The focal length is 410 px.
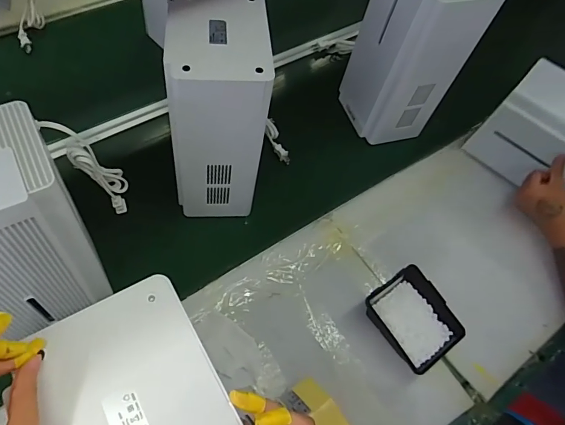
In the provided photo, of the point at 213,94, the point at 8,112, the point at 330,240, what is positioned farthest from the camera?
the point at 330,240

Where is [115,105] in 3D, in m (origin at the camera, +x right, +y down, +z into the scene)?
(-0.378, -0.241, 0.875)

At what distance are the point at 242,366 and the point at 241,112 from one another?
39.1cm

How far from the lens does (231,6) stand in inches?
22.89

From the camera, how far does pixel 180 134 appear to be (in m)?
0.592

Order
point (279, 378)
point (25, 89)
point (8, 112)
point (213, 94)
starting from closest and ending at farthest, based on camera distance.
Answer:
point (8, 112) → point (213, 94) → point (279, 378) → point (25, 89)

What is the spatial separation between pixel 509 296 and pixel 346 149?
1.450 feet

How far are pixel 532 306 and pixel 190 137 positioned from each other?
68.3 centimetres

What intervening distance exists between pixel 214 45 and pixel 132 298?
1.178 feet

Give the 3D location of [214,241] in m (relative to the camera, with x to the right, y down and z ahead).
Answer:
(-0.158, 0.066, 0.915)

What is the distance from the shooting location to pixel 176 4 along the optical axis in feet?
1.839

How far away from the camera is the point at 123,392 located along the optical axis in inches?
11.77

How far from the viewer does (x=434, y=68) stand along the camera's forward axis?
79.4 cm

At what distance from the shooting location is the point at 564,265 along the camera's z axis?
0.809 m

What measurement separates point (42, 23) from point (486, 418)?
4.133ft

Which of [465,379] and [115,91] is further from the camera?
[115,91]

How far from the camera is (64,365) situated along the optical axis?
0.978 ft

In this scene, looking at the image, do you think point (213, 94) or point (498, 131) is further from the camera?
point (498, 131)

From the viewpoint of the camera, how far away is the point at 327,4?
1.447 metres

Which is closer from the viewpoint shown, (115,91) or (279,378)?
(279,378)

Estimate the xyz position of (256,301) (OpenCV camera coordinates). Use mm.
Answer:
(-47, 155, 711)

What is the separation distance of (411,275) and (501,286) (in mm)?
238

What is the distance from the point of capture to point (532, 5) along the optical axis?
5.159 feet
